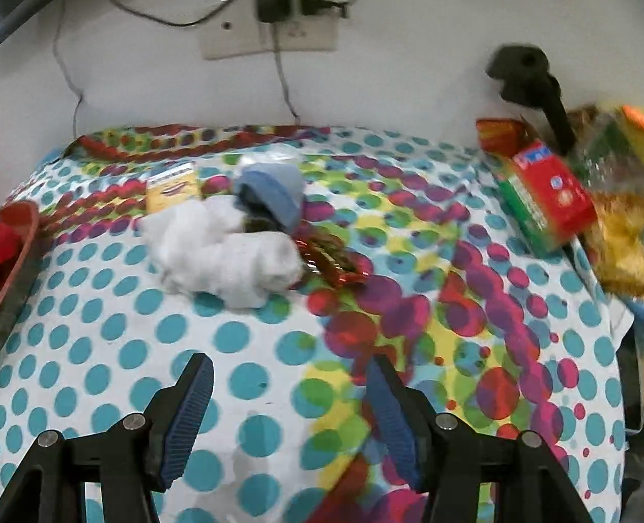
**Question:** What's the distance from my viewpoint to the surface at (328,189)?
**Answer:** It's 11.8 in away.

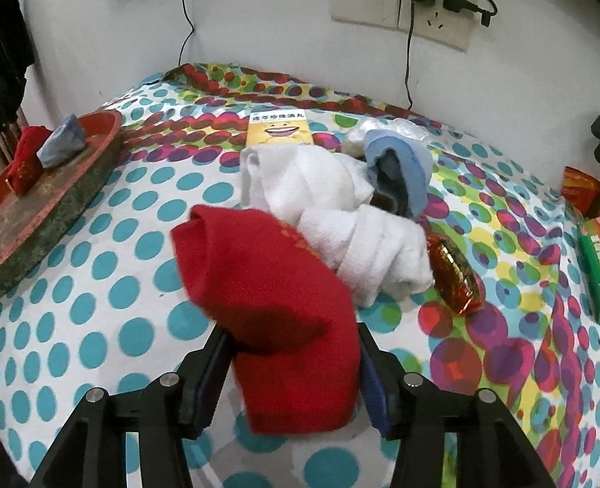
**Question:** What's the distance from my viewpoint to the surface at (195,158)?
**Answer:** It's 9.0 in away.

